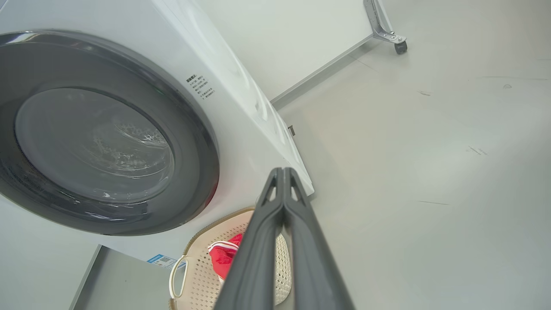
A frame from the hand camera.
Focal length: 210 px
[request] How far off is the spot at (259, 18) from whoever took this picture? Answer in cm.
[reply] 82.3cm
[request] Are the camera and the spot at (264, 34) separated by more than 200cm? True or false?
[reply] False
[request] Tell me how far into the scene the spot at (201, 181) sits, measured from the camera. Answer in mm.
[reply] 437mm
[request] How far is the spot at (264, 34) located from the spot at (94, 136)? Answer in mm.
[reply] 712mm
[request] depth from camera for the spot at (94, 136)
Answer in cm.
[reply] 42.2cm
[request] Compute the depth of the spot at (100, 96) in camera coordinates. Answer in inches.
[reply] 14.1in
